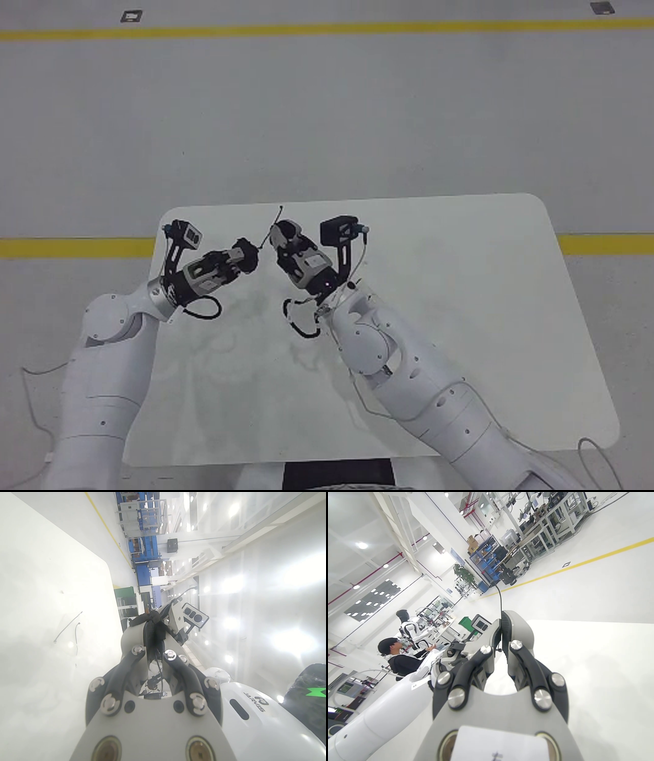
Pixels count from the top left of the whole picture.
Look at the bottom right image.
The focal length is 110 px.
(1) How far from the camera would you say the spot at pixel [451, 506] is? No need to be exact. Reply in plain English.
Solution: Maybe 13 feet.
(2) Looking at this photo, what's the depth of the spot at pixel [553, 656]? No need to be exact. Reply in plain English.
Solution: The depth is 1 foot.
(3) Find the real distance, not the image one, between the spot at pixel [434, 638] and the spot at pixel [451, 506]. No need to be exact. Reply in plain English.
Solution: Roughly 15 feet.
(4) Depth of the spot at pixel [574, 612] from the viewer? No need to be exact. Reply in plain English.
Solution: It's roughly 4 feet from the lens.
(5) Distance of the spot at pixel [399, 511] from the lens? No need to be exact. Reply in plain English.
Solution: Roughly 12 feet from the viewpoint.
